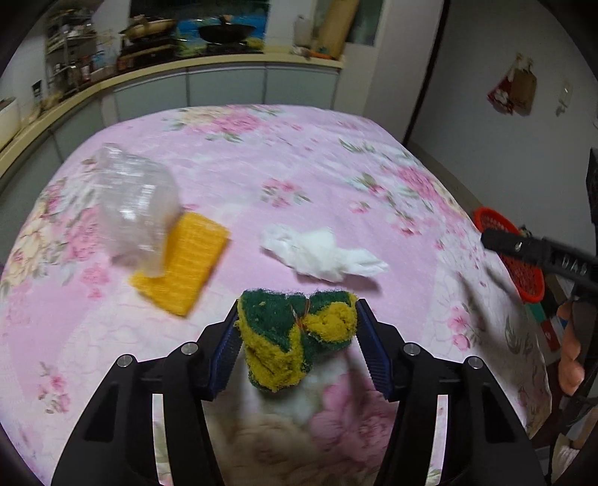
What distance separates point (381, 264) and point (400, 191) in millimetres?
152

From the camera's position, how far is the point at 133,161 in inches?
4.32

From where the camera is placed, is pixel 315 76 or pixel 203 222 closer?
pixel 203 222

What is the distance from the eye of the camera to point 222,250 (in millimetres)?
176

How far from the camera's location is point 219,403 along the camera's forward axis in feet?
0.344

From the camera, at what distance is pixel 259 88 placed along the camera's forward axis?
2.918ft

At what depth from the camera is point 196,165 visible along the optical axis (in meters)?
0.246

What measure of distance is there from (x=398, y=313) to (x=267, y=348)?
4.61 inches

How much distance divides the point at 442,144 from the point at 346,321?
8.051 ft

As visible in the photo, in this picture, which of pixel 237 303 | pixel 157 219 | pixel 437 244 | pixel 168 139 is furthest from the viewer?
pixel 168 139

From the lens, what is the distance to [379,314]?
6.20 inches

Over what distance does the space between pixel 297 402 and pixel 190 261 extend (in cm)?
11.5

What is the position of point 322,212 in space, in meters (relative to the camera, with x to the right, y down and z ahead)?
(0.023, -0.034, 0.217)

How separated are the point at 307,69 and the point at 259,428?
1243mm

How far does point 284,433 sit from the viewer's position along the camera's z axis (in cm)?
9.8

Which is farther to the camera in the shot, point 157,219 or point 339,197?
point 339,197

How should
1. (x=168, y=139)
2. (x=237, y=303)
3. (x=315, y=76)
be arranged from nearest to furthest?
(x=237, y=303)
(x=168, y=139)
(x=315, y=76)

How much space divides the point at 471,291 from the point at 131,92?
1260mm

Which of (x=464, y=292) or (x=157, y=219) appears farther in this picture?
(x=464, y=292)

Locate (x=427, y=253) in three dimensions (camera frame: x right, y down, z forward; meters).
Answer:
(0.128, 0.005, 0.202)

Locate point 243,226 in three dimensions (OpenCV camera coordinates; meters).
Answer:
(-0.047, -0.019, 0.194)

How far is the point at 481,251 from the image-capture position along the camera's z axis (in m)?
0.212

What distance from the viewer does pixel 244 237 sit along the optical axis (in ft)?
0.614
